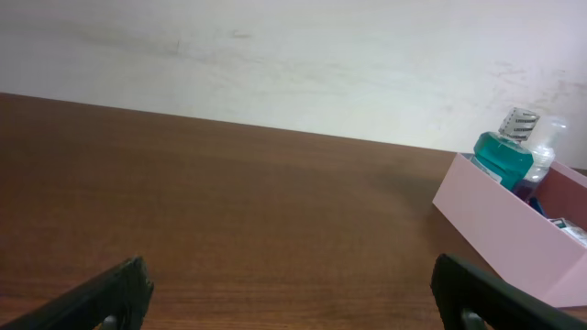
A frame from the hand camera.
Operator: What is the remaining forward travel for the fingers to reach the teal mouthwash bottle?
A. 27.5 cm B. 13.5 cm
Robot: A
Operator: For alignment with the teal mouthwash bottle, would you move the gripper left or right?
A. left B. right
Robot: B
